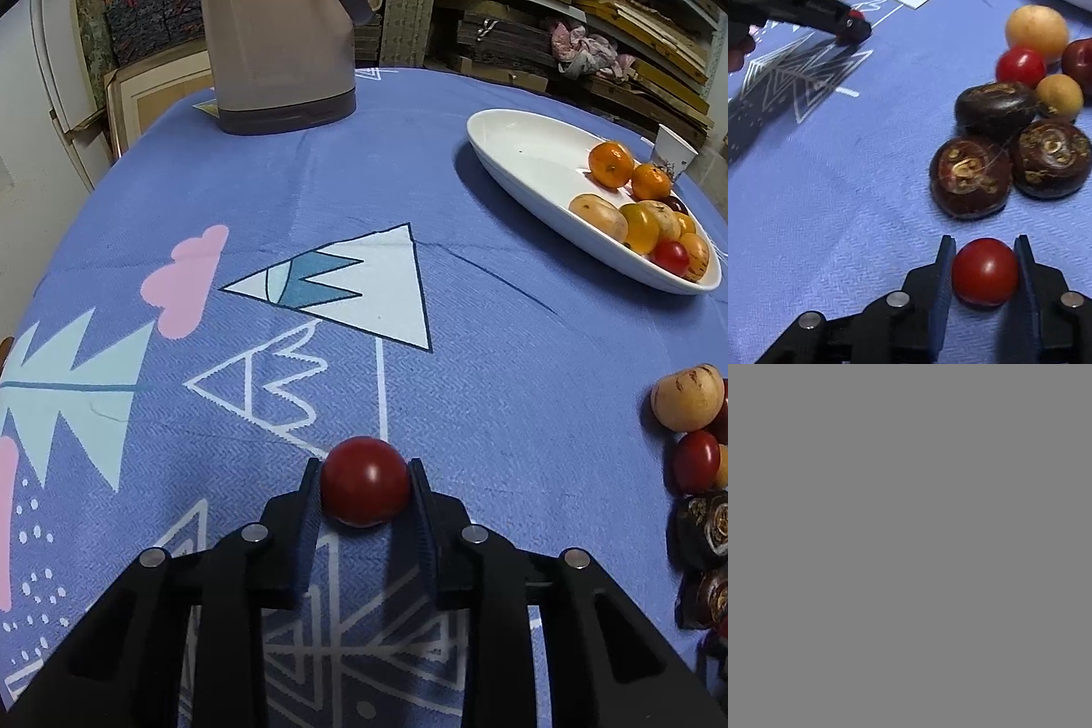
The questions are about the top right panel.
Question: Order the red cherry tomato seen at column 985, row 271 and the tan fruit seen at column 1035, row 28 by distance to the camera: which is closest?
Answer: It's the red cherry tomato.

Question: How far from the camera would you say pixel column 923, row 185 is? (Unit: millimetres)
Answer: 156mm, roughly.

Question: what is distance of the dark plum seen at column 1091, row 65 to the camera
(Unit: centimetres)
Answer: It's roughly 13.5cm from the lens.

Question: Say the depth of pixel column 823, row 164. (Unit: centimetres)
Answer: 18.2cm from the camera.

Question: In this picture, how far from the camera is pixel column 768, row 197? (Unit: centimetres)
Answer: 18.1cm.

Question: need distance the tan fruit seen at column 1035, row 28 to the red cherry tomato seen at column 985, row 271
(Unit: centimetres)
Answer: 14.5cm or so.

